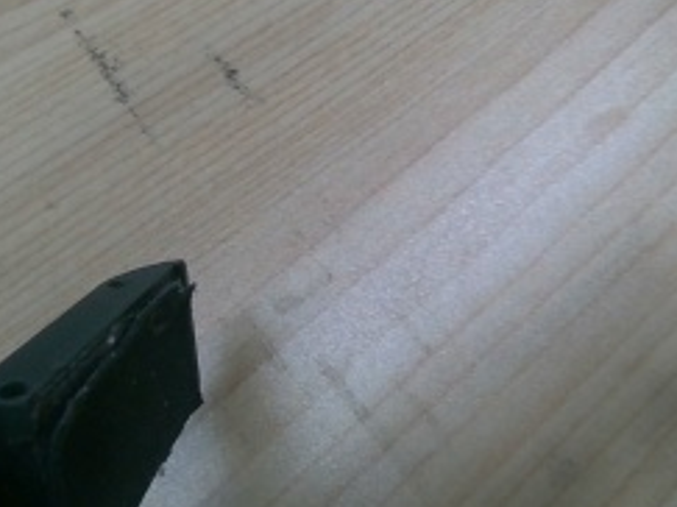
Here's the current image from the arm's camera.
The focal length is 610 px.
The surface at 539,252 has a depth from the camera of 11.3 centimetres.
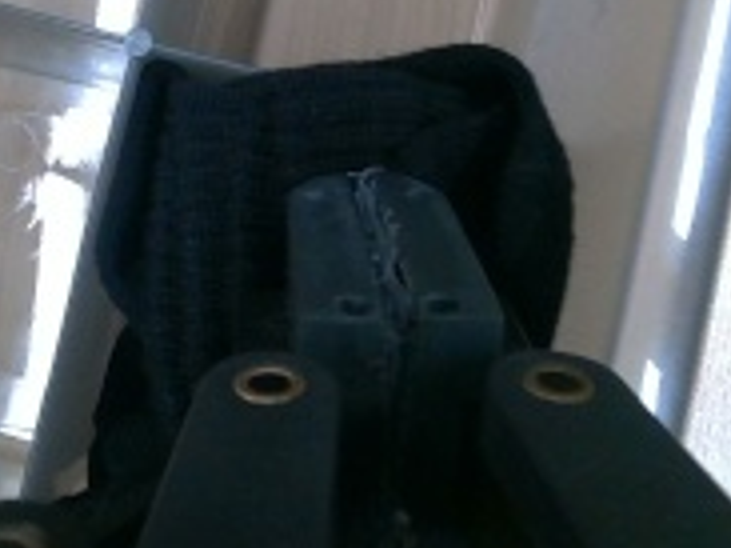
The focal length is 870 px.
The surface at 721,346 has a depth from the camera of 17.4 centimetres.
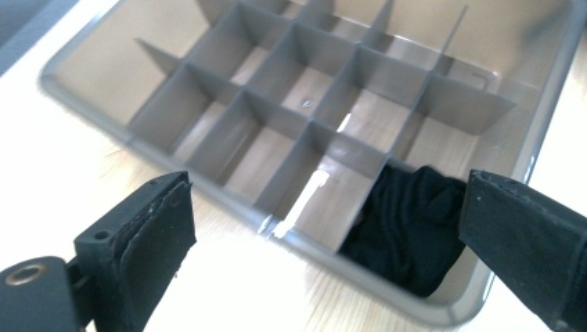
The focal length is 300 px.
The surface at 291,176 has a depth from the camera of 23.4 centimetres.
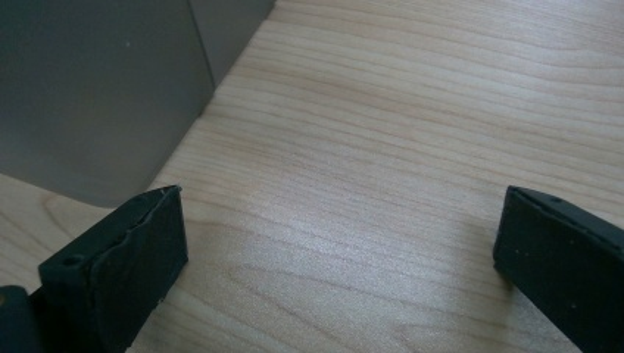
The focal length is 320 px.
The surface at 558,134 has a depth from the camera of 11.5 centimetres.
